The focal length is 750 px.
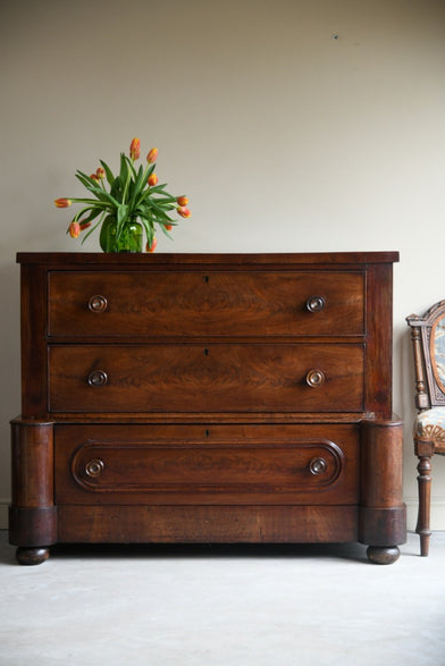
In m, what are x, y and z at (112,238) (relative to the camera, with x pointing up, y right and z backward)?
(0.34, -0.40, -2.71)

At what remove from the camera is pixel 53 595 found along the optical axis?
227 cm

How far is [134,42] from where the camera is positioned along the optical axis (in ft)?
10.3

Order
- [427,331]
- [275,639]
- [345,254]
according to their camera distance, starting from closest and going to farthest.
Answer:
[275,639]
[345,254]
[427,331]

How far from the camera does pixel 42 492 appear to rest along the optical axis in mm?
2537

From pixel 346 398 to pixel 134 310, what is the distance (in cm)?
79

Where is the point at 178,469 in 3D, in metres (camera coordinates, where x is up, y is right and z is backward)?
(-0.47, -0.15, -2.56)

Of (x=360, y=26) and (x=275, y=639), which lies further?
(x=360, y=26)

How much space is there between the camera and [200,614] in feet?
6.88

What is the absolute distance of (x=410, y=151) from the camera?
316cm

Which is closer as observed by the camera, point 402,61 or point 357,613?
point 357,613

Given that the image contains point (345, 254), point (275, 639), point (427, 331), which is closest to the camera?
point (275, 639)

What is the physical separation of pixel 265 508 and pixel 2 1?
2328 millimetres

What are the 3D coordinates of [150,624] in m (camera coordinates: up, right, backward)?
(-0.79, -0.19, -2.02)

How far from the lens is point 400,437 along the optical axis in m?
2.55

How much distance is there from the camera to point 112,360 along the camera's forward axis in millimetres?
2574

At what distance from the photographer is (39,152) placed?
3.15m

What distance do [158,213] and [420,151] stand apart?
1.19 meters

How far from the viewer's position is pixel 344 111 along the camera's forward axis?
3.16m

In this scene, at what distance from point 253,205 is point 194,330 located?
2.67 ft

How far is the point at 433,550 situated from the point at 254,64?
2070 mm

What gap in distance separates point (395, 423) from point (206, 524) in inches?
28.7

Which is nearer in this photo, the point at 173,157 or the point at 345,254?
the point at 345,254
